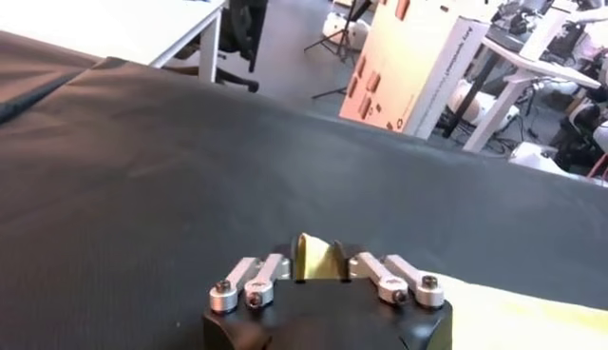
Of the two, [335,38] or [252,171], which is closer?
[252,171]

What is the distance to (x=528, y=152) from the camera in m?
1.898

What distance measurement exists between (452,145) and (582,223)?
209.0 cm

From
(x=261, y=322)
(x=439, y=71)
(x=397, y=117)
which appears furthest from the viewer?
(x=397, y=117)

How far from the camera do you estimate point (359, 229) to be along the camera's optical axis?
0.261 metres

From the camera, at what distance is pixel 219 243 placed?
0.708 feet

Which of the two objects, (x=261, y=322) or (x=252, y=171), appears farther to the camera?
(x=252, y=171)

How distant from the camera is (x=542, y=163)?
5.813 feet

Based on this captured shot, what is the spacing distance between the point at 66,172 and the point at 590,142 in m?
2.348

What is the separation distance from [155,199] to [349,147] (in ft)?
0.675

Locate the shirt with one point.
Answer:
[318,258]

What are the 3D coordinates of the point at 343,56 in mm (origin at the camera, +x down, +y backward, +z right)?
(-1236, -3235, 406)

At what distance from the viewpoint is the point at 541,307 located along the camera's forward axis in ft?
0.791

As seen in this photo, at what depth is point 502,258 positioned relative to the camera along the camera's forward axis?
0.280 meters

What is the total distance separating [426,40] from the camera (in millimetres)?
1026

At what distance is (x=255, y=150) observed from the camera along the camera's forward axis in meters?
0.302

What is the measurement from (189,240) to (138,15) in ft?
1.486

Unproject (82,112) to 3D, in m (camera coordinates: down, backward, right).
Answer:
(-0.057, -0.278, -0.200)
